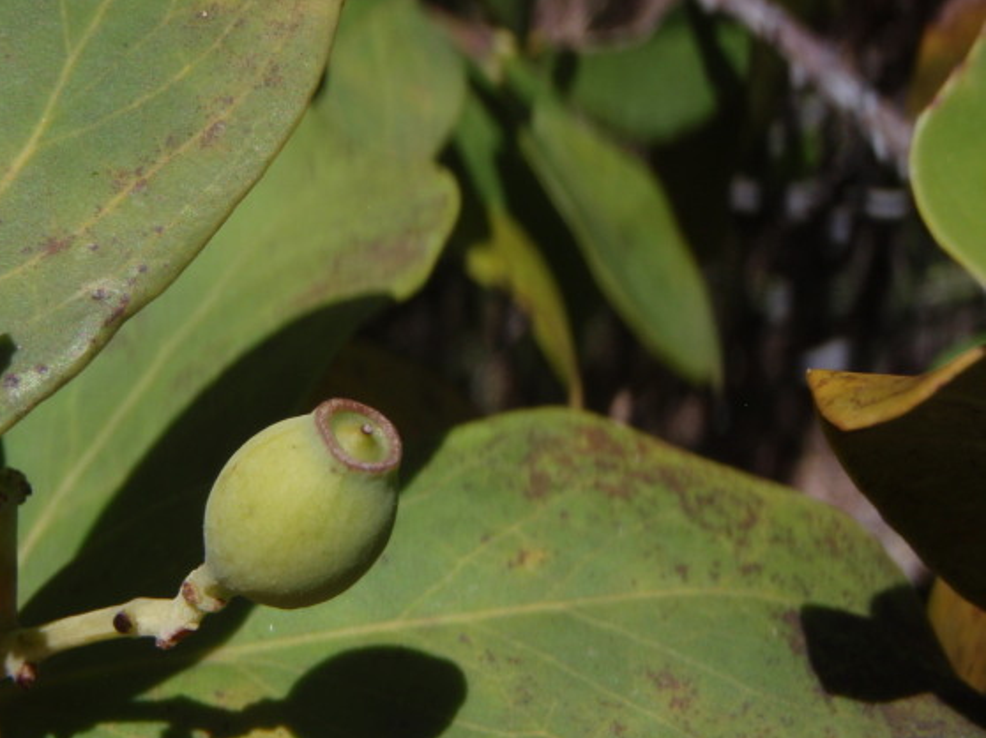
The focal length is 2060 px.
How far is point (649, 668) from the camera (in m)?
0.108
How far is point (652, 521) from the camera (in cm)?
11.3
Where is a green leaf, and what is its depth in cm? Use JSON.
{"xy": [209, 366], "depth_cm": 11.9}
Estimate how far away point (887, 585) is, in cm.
11.2
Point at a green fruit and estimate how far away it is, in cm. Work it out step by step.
Pixel: (304, 505)
Edge pixels: (225, 590), (386, 417)
Span in the image = √((386 - 225)² + (590 - 417)²) = 236 px
Real span ≈ 1.0 cm
Distance = focal length · real span / span in the image = 2060 · 1.0 / 236 = 8.7 cm
